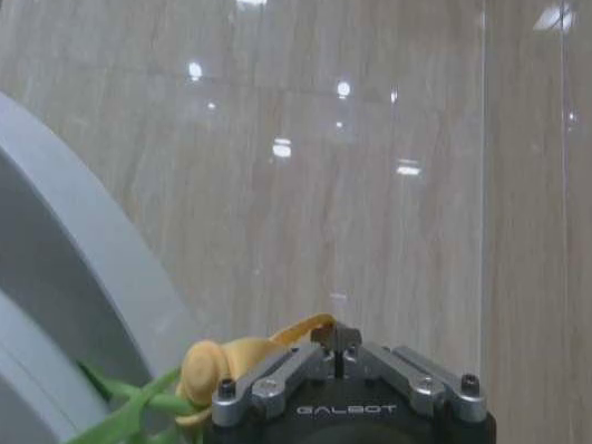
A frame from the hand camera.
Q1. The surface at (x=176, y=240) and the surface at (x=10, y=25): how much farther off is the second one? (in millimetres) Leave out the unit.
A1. 114

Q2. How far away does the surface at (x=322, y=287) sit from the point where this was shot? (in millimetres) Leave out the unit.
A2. 708

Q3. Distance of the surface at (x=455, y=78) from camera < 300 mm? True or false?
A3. false

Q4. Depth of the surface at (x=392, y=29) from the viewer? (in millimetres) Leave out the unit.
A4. 777

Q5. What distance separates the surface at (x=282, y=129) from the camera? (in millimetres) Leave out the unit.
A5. 760

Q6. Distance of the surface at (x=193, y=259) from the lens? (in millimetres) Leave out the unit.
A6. 743

